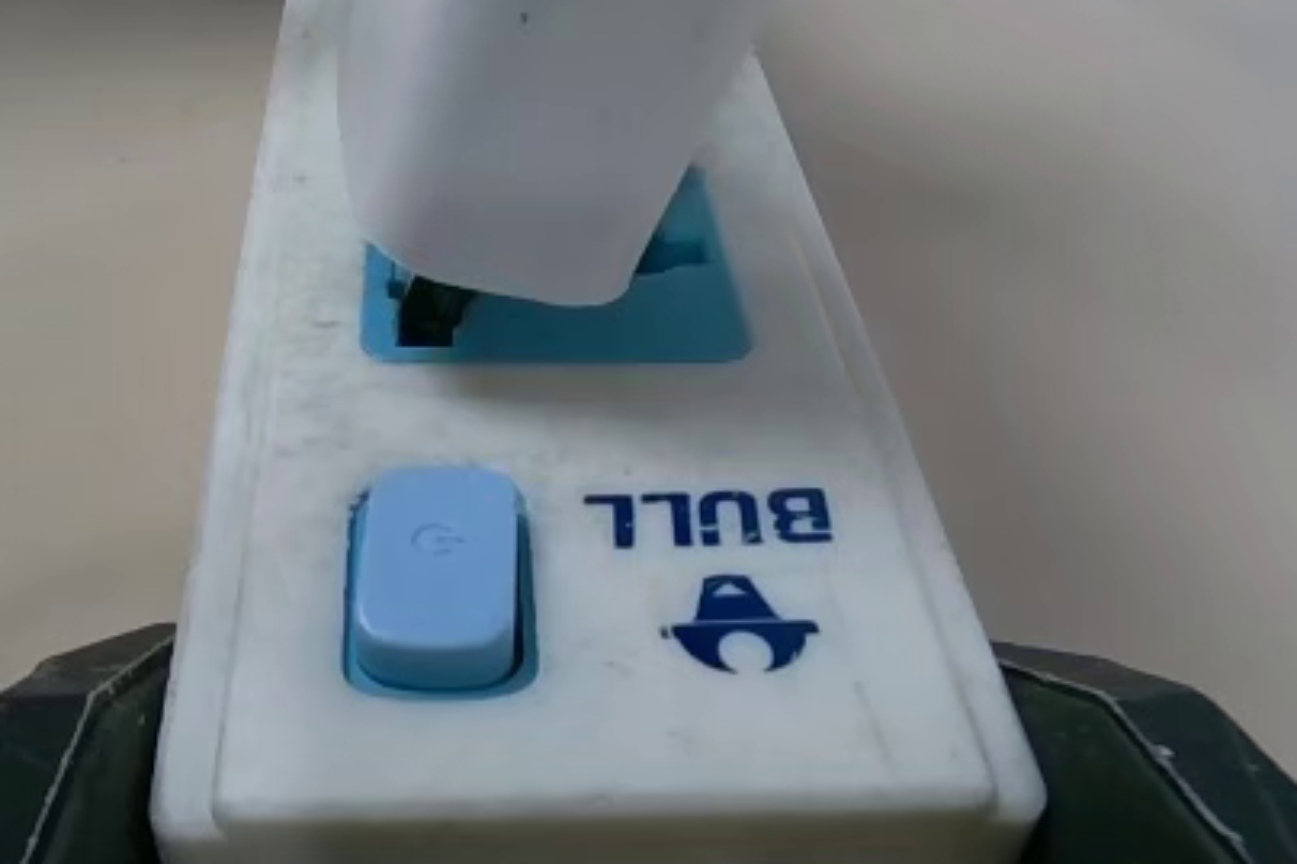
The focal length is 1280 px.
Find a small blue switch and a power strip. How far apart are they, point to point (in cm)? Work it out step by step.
Small blue switch: pixel (438, 528), depth ≈ 8.3 cm
Power strip: pixel (589, 695), depth ≈ 7.8 cm
Difference across the image ≈ 1.4 cm
Depth difference = 8.3 - 7.8 = 0.5 cm
Total distance = √(difference across the image² + depth difference²) = √(1.4² + 0.5²) = 1.5 cm
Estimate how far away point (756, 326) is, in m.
0.104
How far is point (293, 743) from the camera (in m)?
0.075
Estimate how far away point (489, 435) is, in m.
0.093
